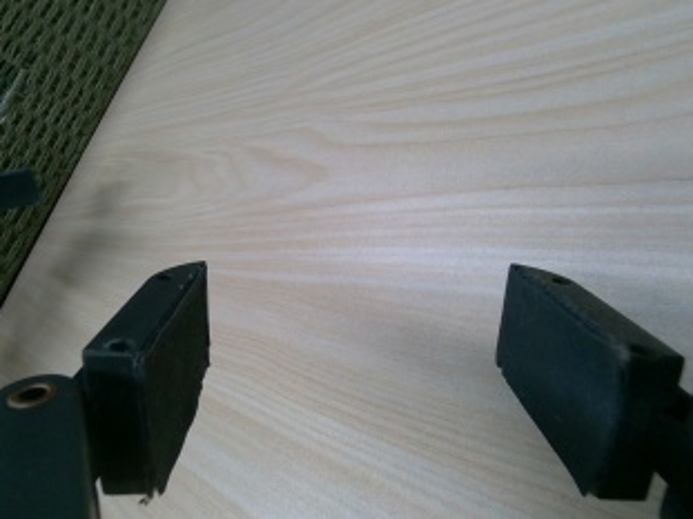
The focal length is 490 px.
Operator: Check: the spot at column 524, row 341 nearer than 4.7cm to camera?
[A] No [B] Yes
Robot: A
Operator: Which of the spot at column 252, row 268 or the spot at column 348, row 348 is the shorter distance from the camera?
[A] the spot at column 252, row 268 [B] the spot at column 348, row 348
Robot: B
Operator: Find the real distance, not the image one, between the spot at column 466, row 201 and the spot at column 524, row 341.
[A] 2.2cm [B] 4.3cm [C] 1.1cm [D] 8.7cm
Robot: D
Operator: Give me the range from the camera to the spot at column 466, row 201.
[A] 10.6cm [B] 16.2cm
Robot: B
